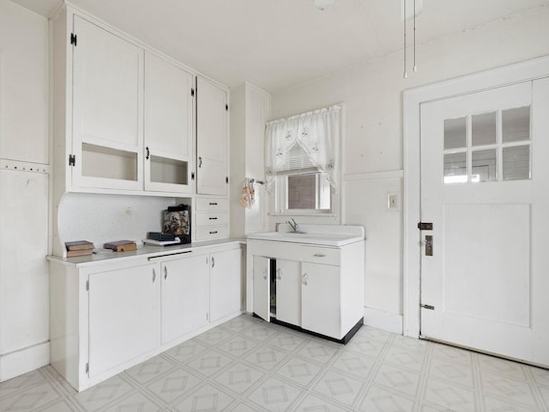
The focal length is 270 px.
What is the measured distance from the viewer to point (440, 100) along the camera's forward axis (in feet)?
7.47

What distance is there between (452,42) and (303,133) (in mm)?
1535

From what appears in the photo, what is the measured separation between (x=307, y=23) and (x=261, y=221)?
2.07 meters

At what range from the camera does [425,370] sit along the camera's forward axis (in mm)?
1901

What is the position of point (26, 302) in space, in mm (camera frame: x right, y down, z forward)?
(-1818, 708, 2002)

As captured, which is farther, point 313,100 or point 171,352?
point 313,100

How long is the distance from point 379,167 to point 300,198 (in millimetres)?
988

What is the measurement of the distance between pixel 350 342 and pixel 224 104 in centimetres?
284

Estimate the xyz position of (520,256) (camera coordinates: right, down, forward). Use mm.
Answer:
(1869, 380, 1961)

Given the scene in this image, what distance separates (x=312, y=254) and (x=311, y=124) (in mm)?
1471

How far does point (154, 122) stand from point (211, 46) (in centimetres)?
86

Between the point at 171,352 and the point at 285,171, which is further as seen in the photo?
the point at 285,171

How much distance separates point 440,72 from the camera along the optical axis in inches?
89.4

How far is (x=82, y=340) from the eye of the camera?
1.77 m

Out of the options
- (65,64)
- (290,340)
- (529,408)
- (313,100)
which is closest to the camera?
(529,408)

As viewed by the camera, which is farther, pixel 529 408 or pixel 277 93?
pixel 277 93

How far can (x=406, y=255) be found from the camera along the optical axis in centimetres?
240

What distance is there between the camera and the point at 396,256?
2.47m

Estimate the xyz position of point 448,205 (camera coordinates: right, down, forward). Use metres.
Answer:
(1.49, -0.01, 2.24)

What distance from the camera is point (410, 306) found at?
2386 mm

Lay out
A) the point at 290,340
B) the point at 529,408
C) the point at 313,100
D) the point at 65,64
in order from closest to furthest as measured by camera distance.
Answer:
the point at 529,408, the point at 65,64, the point at 290,340, the point at 313,100

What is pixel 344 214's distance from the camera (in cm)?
277

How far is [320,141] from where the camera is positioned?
9.50 feet
